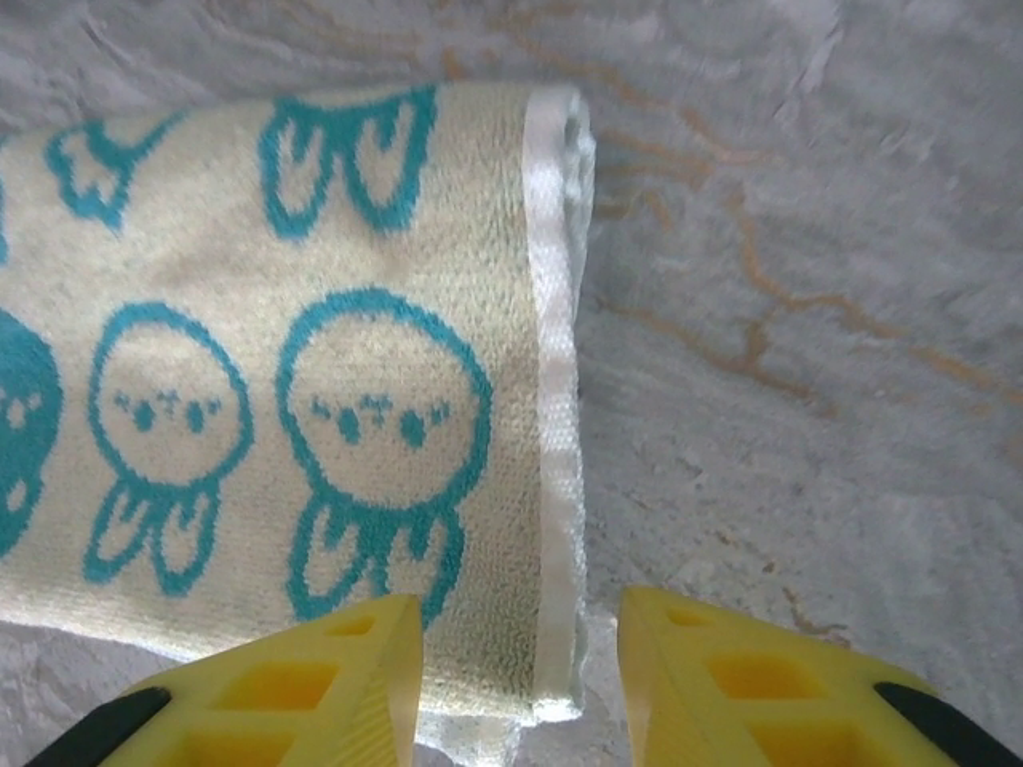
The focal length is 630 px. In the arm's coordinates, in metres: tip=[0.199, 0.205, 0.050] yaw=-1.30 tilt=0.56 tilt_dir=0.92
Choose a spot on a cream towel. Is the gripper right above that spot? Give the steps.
Cream towel: pixel (290, 368)
Spot straight below the gripper: (543, 597)
Offset right in the image ≈ -0.054 m
Offset up in the image ≈ 0.040 m
Image right, in the arm's axes = (cos(yaw), sin(yaw)) = (cos(-1.30), sin(-1.30)) = (0.267, -0.964)
Image up, in the arm's axes = (-sin(yaw), cos(yaw)) = (0.964, 0.267)
Move = offset right × image right + offset up × image up = -0.054 × (0.267, -0.964) + 0.040 × (0.964, 0.267) = (0.024, 0.063) m
New position = tip + move = (0.199, 0.205) + (0.024, 0.063) = (0.223, 0.268) m
Distance to move = √(0.024² + 0.063²) = 0.067 m
Lined up (within 0.02 m)? 0.067 ≥ 0.02, so no
